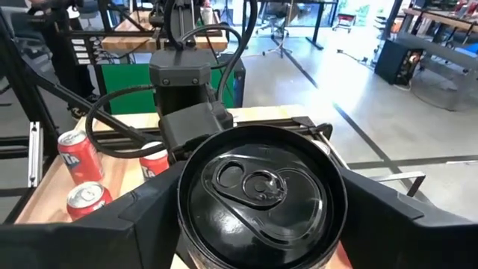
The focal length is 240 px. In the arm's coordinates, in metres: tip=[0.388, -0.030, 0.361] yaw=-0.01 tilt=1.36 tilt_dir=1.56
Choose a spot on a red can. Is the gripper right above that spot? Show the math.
Red can: at (88, 197)
Where the gripper would land: (261, 175)
Offset right in the image ≈ -0.251 m
Offset up in the image ≈ 0.194 m, after correcting for the viewing angle (in raw pixels, the point is below the landing spot)
Image right, in the arm's axes = (cos(yaw), sin(yaw)) = (cos(-0.01), sin(-0.01)) = (1.000, -0.010)
Image up, in the arm's axes = (-sin(yaw), cos(yaw)) = (0.010, 1.000)
Move = offset right × image right + offset up × image up = -0.251 × (1.000, -0.010) + 0.194 × (0.010, 1.000) = (-0.249, 0.197) m
Target = tip + move = (0.388, -0.030) + (-0.249, 0.197) = (0.139, 0.167) m
Length of the move = √((-0.249)² + 0.197²) = 0.318 m
Lined up (within 0.02 m)? 0.318 ≥ 0.02, so no
